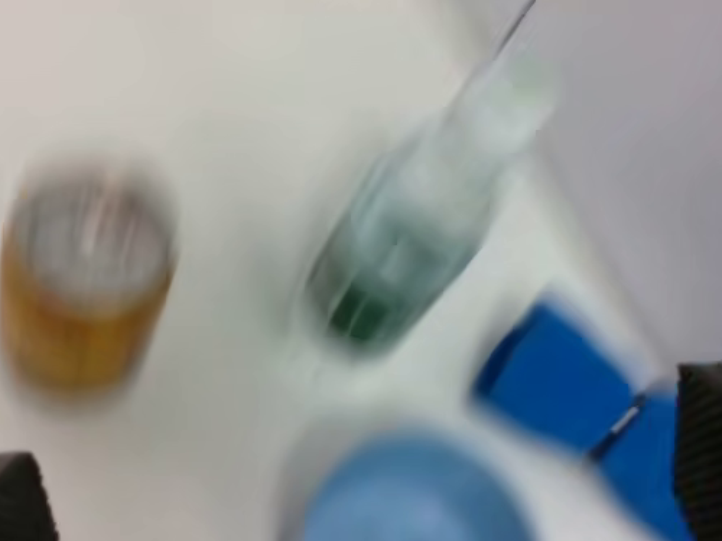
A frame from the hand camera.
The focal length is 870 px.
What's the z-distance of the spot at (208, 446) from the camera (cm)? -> Roughly 41.8 centimetres.
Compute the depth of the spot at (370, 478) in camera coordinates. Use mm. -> Roughly 422 millimetres.
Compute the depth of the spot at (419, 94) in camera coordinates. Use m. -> It's roughly 0.589 metres from the lens.
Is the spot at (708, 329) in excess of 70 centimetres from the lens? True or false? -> False
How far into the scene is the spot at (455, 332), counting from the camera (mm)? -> Looks like 507 millimetres.
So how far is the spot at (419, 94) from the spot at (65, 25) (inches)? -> About 8.8 inches apart.
